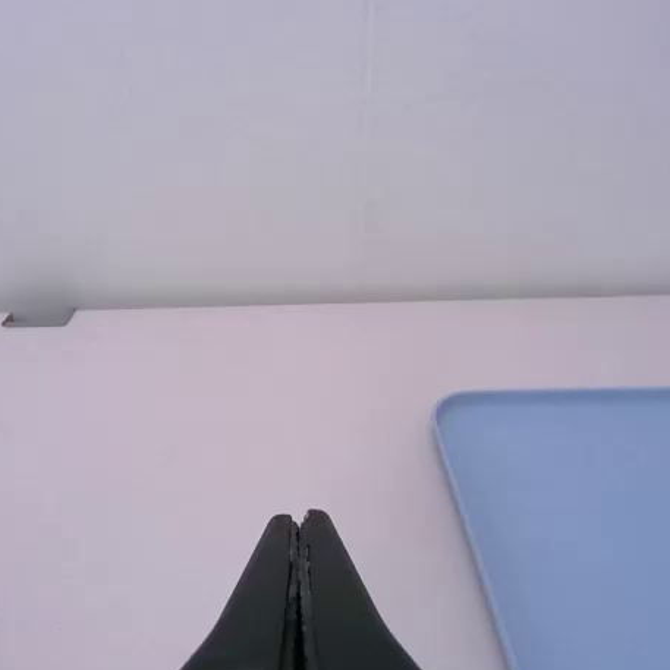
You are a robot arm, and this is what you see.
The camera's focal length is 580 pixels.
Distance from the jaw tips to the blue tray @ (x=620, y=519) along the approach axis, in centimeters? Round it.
approximately 19 centimeters

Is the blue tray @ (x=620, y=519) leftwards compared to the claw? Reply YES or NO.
NO

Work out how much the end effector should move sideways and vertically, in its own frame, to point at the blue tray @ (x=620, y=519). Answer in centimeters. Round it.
19 centimeters to the right, 17 centimeters down

